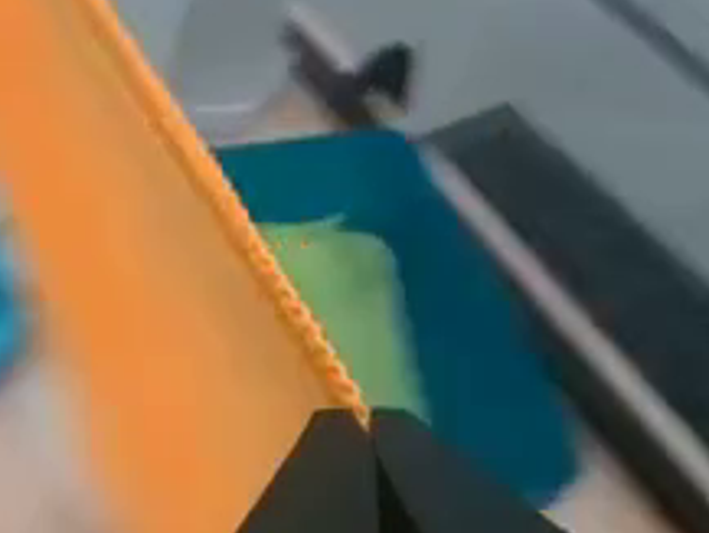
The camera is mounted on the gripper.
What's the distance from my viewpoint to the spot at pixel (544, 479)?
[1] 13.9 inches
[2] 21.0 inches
2
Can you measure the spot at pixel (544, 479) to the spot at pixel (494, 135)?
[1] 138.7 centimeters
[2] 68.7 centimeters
2
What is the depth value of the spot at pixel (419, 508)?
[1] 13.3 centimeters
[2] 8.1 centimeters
2
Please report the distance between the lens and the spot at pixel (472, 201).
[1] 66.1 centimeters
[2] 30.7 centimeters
1
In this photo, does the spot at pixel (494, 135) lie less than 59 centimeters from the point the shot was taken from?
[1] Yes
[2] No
2
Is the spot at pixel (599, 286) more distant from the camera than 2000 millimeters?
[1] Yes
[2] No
2
